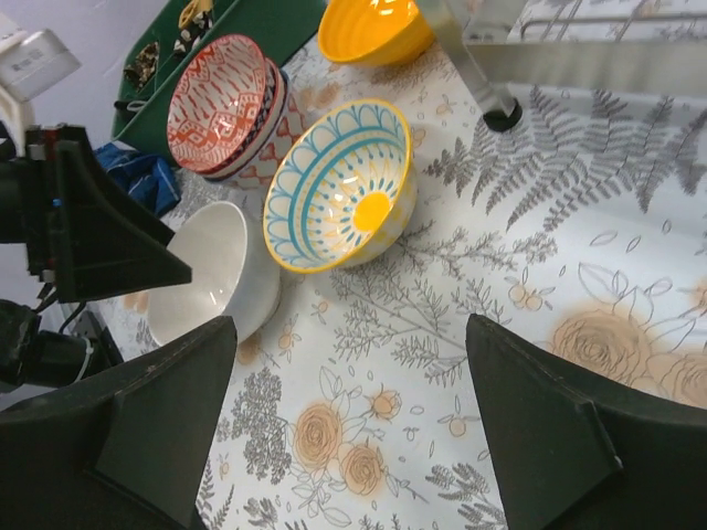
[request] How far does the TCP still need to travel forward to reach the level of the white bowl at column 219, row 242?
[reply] 16.3 centimeters
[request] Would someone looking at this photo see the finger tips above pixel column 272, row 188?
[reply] no
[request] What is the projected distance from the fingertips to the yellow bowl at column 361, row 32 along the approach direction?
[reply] 32.4 centimeters
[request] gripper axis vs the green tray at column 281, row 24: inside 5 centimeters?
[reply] no
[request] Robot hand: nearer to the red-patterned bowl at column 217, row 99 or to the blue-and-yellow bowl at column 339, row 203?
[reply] the blue-and-yellow bowl
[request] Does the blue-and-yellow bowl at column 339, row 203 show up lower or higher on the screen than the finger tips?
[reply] higher
